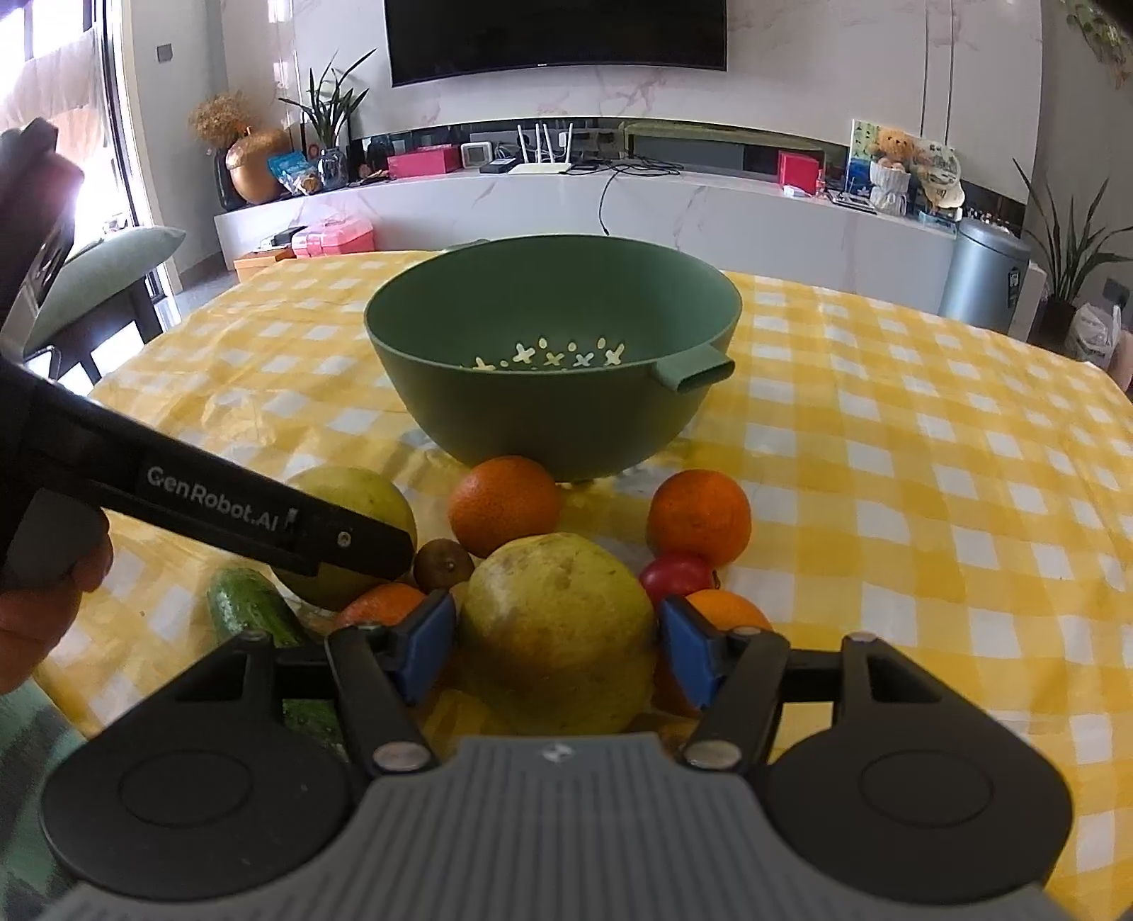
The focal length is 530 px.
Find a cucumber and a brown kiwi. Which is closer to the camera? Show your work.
Cucumber: pixel (241, 599), depth: about 17.3 cm
Brown kiwi: pixel (442, 564), depth: about 20.3 cm
Compare the depths: 17.3 < 20.3
Answer: cucumber
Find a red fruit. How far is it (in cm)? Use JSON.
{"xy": [674, 574], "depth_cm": 19.4}
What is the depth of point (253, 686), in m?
0.067
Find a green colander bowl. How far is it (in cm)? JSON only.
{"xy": [568, 353], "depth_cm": 36.5}
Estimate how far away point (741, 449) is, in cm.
28.2
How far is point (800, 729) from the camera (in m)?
0.154
